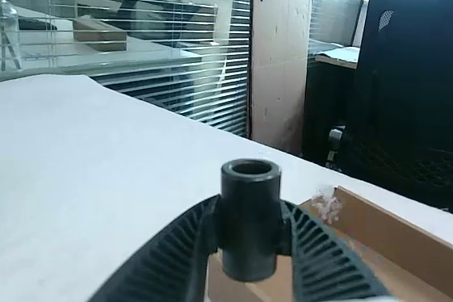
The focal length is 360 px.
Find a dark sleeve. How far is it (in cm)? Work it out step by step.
Pixel: (251, 196)
Edge pixels: (220, 220), (281, 219)
Span in pixels = sqrt((281 - 220)**2 + (220 - 219)**2) = 61 px
Actual span ~ 1.9 cm
Depth = focal length * actual span / span in pixels = 360 * 1.9 / 61 = 11.2 cm
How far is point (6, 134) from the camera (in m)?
0.434
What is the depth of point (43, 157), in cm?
39.8
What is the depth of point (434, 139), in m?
0.591
